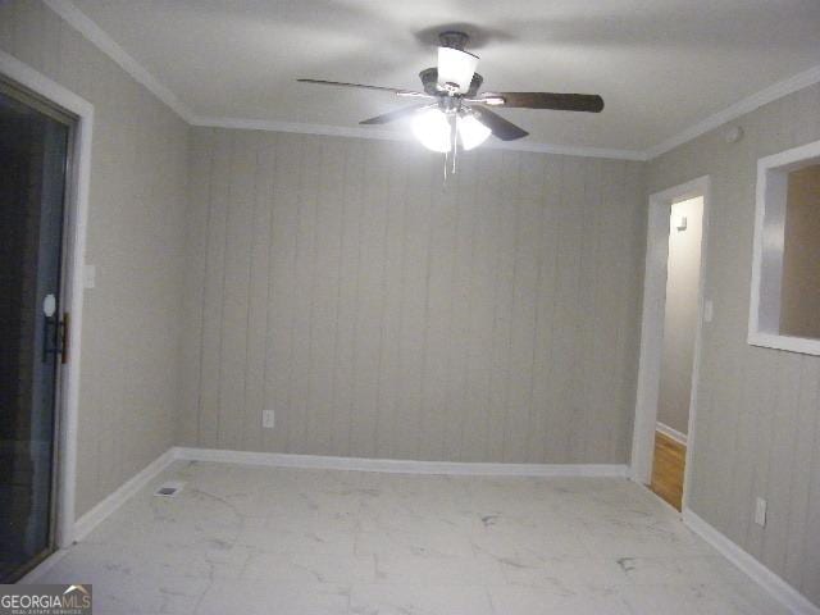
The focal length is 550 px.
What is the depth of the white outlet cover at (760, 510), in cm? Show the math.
Edges: (762, 497), (760, 526)
True size ~ 13.8 cm
Size in the image = sqrt((762 - 760)**2 + (526 - 497)**2) = 29 px
Depth = focal length * true size / size in the image = 550 * 13.8 / 29 = 261.7 cm
